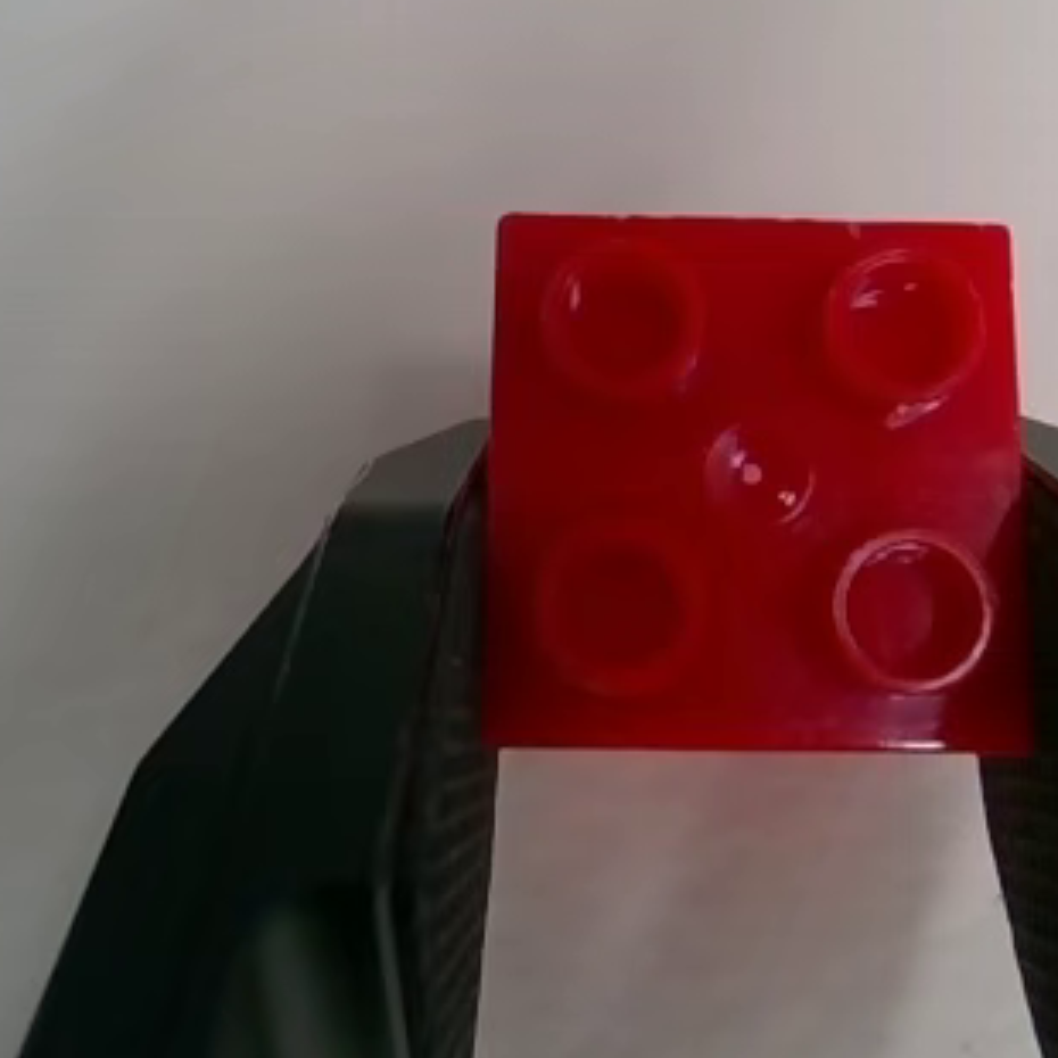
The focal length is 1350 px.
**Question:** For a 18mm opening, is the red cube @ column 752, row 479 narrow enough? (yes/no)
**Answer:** No.

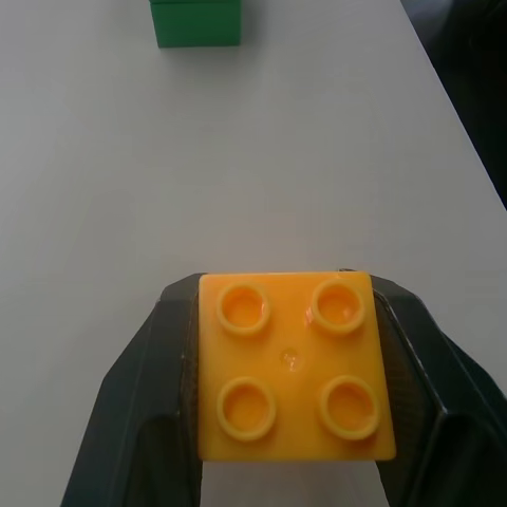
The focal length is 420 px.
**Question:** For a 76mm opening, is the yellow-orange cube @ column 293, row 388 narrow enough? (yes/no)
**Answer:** Yes.

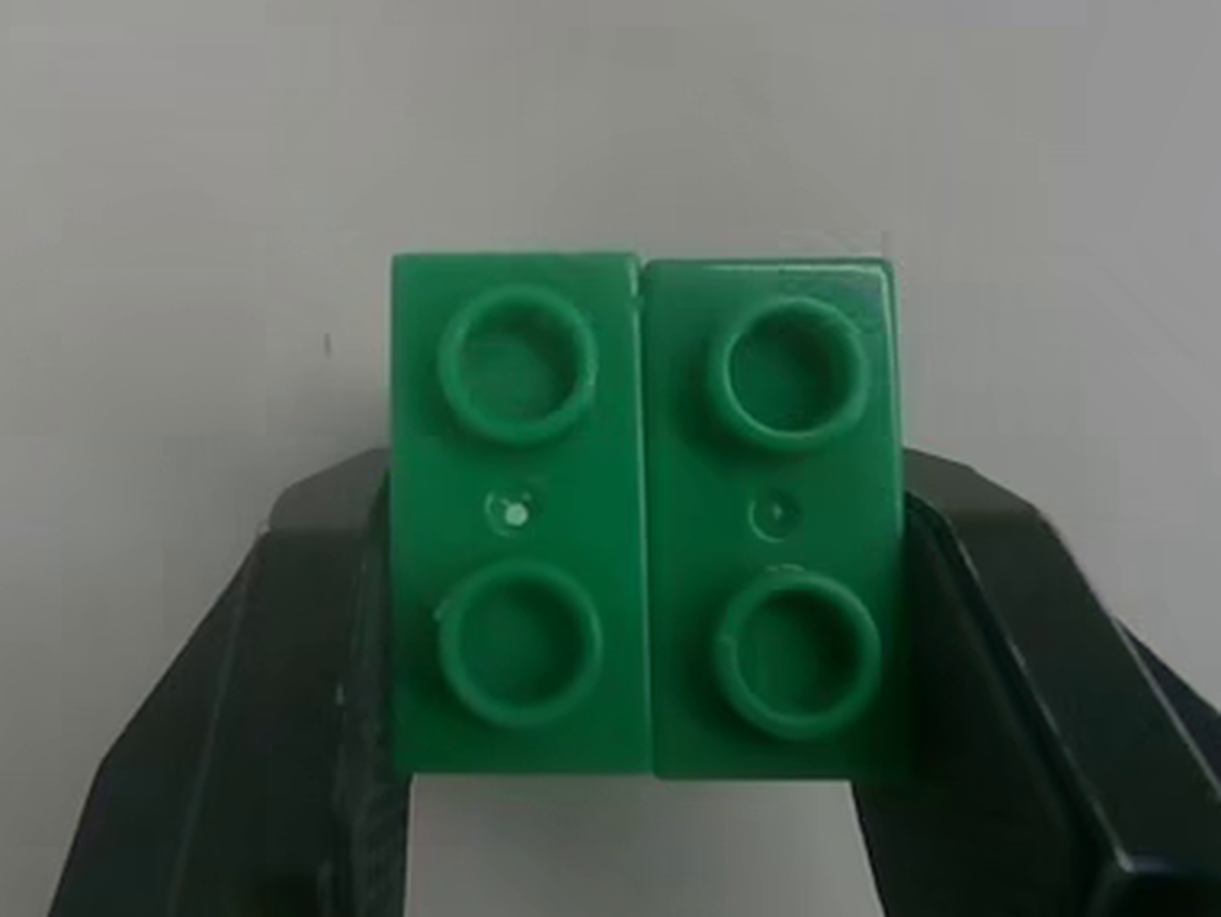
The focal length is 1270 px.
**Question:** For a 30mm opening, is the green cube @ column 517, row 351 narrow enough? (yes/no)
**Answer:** Yes.

